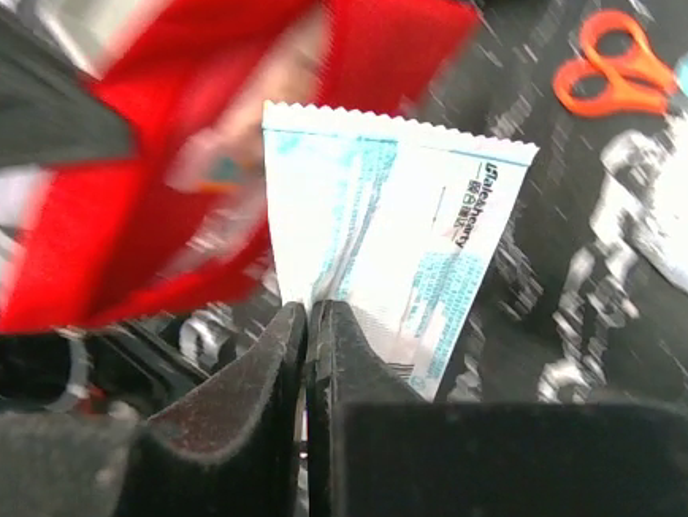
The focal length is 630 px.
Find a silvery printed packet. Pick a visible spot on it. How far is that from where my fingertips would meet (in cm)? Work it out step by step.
Where the fingertips would meet: at (311, 312), depth ≈ 14.9 cm
Silvery printed packet: at (392, 208), depth ≈ 13.5 cm
Forward = object depth - fingertip depth = 13.5 - 14.9 = -1.4 cm
Right of the fingertips ≈ 1.8 cm
Down from the fingertips ≈ -2.4 cm
Straight-line distance = √(forward² + right² + down²) = √((-1.4)² + 1.8² + (-2.4)²) = 3.3 cm
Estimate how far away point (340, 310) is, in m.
0.134
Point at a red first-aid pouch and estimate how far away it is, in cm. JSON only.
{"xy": [107, 229], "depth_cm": 21.8}
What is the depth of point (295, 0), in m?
0.182
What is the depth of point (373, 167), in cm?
13.0
